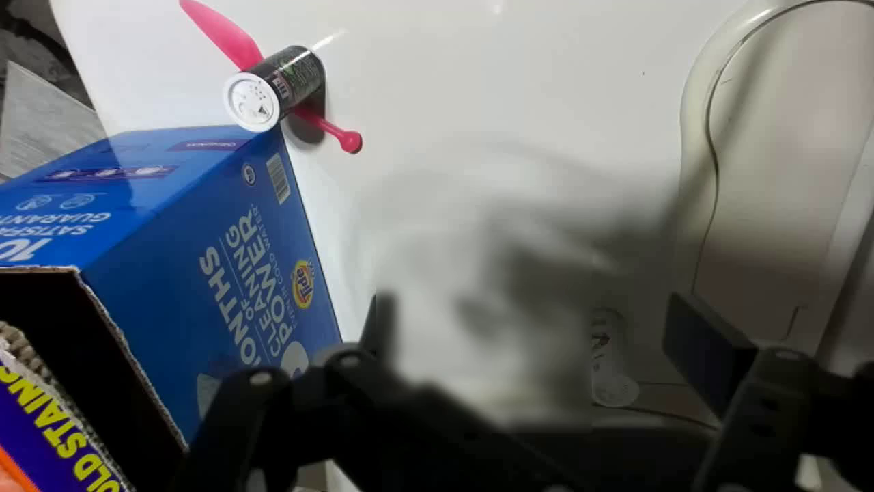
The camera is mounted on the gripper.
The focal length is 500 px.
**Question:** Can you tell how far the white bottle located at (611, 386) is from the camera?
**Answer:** 17.8 inches.

